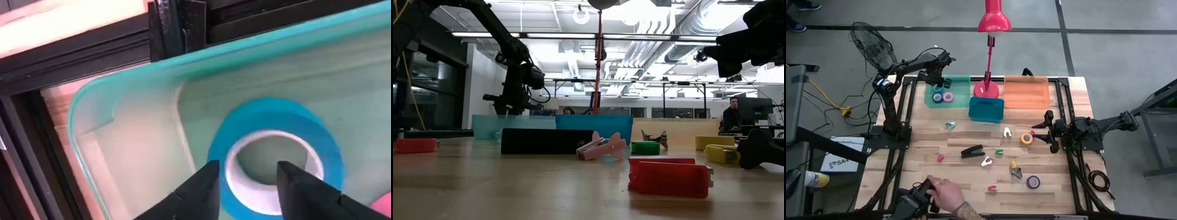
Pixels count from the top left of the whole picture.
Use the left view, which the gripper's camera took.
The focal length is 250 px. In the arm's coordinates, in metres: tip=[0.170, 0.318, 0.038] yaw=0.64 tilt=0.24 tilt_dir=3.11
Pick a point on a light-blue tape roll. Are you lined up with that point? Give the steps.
Light-blue tape roll: at (317, 146)
Spot straight below the gripper: (255, 156)
Gap right in the picture ≈ 0.028 m
Gap up in the picture ≈ 0.014 m
Picture right, in the arm's axes = (cos(yaw), sin(yaw)) = (cos(0.64), sin(0.64)) = (0.802, 0.597)
Picture up, in the arm's axes = (-sin(yaw), cos(yaw)) = (-0.597, 0.802)
Move = gap right × picture right + gap up × picture up = 0.028 × (0.802, 0.597) + 0.014 × (-0.597, 0.802) = (0.014, 0.028) m
Target = tip + move = (0.170, 0.318) + (0.014, 0.028) = (0.184, 0.346) m
Distance to move = √(0.014² + 0.028²) = 0.031 m
Lined up (within 0.02 m)? 0.031 ≥ 0.02, so no
